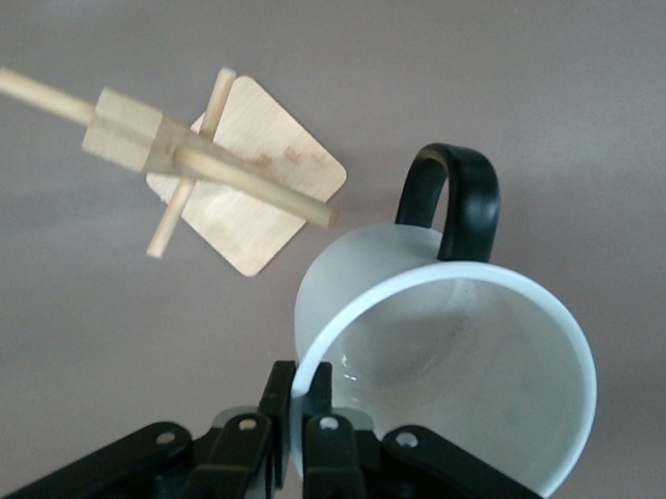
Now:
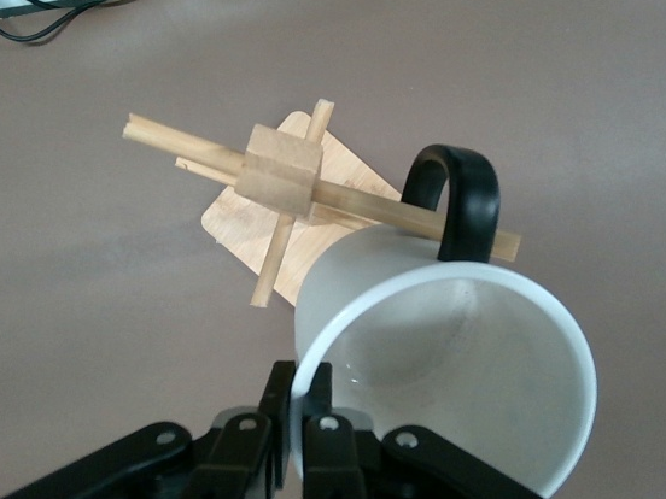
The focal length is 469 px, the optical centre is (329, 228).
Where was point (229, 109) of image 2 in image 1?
[178, 70]
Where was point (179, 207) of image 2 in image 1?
hidden
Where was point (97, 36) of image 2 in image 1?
out of view
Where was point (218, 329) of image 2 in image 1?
[160, 283]
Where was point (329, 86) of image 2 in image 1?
[277, 53]
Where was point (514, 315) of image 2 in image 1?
moved
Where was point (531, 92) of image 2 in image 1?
[475, 70]
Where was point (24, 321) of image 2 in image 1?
out of view
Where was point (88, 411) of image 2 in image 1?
[34, 352]
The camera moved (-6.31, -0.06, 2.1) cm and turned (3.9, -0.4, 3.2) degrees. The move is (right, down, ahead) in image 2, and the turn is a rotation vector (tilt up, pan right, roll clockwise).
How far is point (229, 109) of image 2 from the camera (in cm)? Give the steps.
Match in image 1: (178, 70)
Lens distortion: small
With the camera's turn undone = (178, 70) rotated by (-3.9, 0.4, -3.2) degrees = (177, 113)
Shift in x = 177 - 229 = -52 px
Pixels from centre = 177 - 329 = -152 px
Depth = (focal length * move right - pixels from centre * move ahead) / shift = (469 * (-6.31) - (-152) * 2.1) / (-52) = (-2959.39 - (-319.2)) / (-52) = -2640.19 / (-52) = 50.8 cm
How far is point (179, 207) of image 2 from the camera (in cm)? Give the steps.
Match in image 1: hidden, so can't triangulate
Estimated depth ~ 49.7 cm
